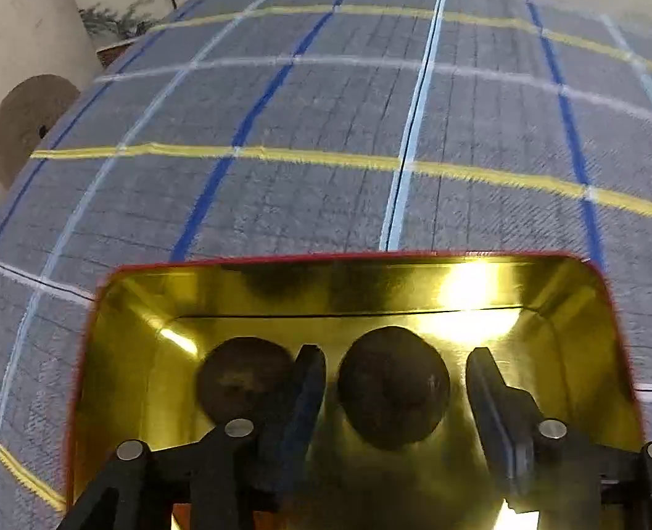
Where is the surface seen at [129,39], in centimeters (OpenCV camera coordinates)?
(-81.0, -84.7, 114.4)

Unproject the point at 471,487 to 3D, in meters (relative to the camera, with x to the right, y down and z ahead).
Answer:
(0.050, 0.084, 0.115)

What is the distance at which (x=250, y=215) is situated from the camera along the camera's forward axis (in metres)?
0.192

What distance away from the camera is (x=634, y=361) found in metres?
0.123

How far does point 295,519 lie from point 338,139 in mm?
193

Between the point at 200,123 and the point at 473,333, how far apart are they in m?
0.218

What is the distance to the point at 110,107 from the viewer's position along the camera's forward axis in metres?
0.283

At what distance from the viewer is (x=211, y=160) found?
219 mm

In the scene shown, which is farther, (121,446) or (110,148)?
(110,148)

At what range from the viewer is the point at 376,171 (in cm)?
19.6

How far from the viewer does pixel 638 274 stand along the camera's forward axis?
0.467 feet

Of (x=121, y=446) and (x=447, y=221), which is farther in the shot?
(x=447, y=221)

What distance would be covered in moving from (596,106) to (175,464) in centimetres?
31.2

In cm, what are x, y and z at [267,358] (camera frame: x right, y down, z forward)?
(-2.1, 3.2, 12.6)

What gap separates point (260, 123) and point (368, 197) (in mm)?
97

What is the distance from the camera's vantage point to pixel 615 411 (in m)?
0.084

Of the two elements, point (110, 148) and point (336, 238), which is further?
point (110, 148)

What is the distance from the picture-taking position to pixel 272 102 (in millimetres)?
241

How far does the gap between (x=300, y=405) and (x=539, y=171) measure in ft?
0.584

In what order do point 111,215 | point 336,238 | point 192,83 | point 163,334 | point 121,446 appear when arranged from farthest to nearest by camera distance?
point 192,83 → point 111,215 → point 336,238 → point 163,334 → point 121,446

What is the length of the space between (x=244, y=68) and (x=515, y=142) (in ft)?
0.701

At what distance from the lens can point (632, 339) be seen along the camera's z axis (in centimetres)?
12.8

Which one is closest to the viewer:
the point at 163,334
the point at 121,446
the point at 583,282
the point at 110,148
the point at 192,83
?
the point at 121,446
